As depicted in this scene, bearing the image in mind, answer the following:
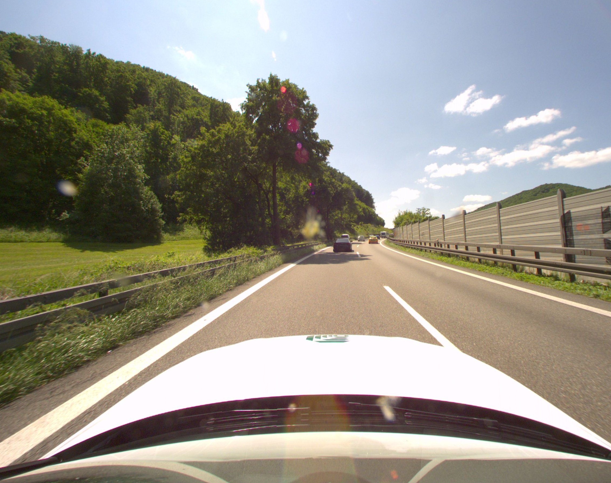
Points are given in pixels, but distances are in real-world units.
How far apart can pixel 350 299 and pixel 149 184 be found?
55141 mm

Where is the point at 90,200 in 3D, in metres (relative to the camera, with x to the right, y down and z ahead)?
(-27.16, -5.23, 35.17)

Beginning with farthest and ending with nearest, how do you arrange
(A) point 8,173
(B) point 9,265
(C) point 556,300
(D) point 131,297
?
(A) point 8,173, (B) point 9,265, (C) point 556,300, (D) point 131,297

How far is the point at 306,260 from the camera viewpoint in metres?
16.9

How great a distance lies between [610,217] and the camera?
758 centimetres

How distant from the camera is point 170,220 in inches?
2378

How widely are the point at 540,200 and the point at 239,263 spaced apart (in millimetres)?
12587

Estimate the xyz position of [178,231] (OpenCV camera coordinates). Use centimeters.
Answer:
(-2323, -189, 5002)

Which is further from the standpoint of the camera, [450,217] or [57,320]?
[450,217]

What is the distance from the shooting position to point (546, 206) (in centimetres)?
1008

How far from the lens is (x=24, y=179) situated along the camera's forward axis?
126ft

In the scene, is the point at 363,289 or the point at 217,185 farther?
the point at 217,185

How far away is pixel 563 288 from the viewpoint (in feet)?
22.5

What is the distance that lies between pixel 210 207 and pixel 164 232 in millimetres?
30329

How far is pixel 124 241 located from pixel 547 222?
44651mm

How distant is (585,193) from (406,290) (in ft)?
24.8

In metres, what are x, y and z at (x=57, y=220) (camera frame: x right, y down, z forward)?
(-37.63, -3.21, 42.58)

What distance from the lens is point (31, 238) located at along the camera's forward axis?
3143 centimetres

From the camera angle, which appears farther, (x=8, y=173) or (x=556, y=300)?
(x=8, y=173)

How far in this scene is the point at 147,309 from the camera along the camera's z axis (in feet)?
15.5

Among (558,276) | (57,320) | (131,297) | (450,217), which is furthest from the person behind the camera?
(450,217)

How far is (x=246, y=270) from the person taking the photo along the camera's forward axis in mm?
9914

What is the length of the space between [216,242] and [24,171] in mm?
36172
